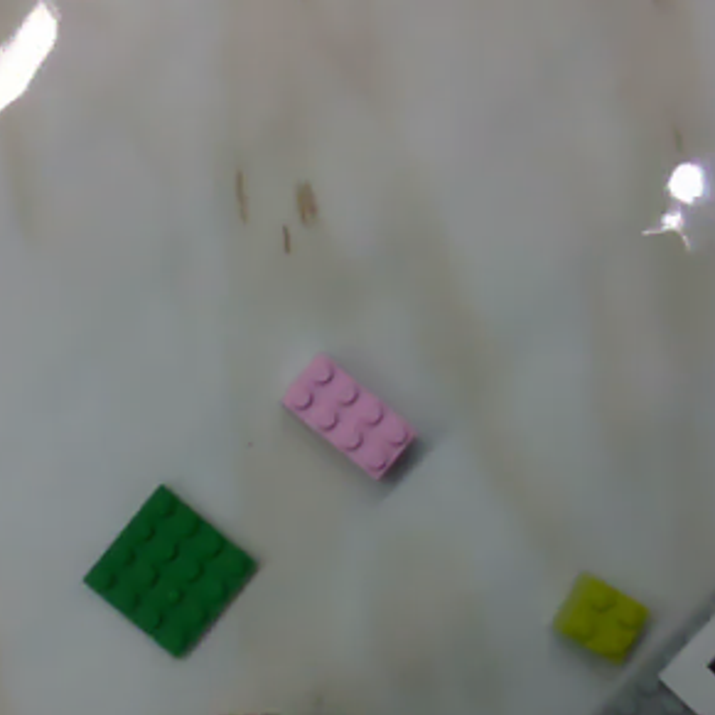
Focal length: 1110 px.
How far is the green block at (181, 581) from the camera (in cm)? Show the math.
True size ≈ 3.2 cm
Edges: (121, 532), (220, 613)
Size in pixels = √((220 - 121)² + (613 - 532)²) = 128 px
Distance from the camera = focal length · true size / size in pixels = 1110 · 3.2 / 128 = 27.8 cm
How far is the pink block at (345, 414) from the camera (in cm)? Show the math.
True size ≈ 3.1 cm
Edges: (301, 377), (397, 457)
Size in pixels = √((397 - 301)² + (457 - 377)²) = 125 px
Distance from the camera = focal length · true size / size in pixels = 1110 · 3.1 / 125 = 27.5 cm
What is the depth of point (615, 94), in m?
0.284
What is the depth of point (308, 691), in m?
0.282
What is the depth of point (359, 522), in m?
0.283
